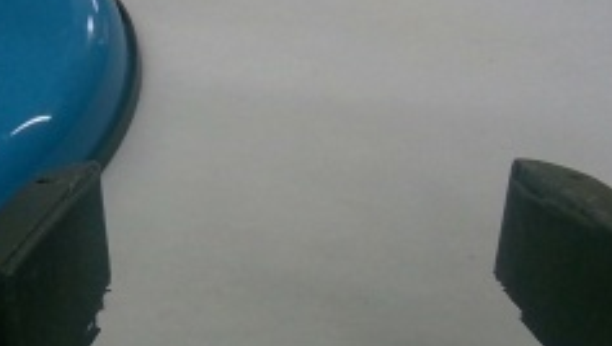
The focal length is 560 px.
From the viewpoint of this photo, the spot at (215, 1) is 209 millimetres away.
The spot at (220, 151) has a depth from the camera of 170 millimetres.
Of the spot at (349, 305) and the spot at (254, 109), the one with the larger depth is the spot at (254, 109).
